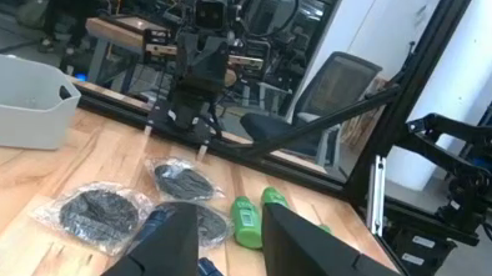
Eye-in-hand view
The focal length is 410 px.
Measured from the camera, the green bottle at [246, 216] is 50.9 centimeters away.
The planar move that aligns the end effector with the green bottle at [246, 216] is 5.0 centimeters to the right and 20.3 centimeters down.
